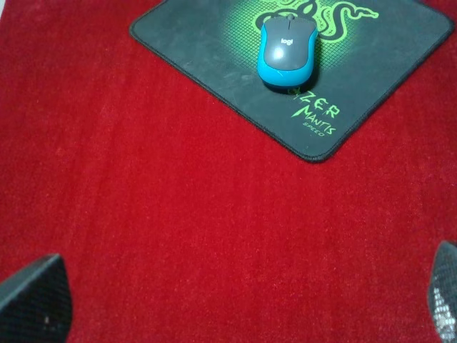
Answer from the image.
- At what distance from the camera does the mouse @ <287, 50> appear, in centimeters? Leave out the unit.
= 41.7
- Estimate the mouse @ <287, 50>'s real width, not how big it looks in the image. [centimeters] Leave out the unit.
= 5.4
